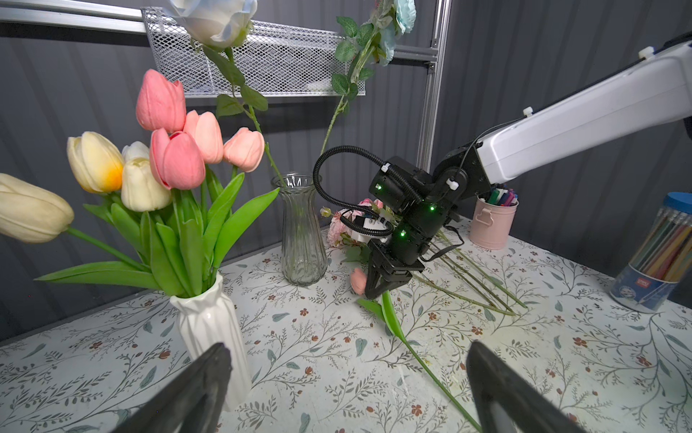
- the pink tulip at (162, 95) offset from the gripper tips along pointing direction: 0.16 m
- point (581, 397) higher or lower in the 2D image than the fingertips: Lower
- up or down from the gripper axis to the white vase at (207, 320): Down
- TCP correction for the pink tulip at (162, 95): 0.15 m to the left, then 0.08 m up
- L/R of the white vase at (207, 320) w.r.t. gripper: Left
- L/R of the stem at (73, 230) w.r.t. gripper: Left
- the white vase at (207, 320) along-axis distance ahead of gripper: 0.12 m
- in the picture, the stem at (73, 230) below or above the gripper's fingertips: Above
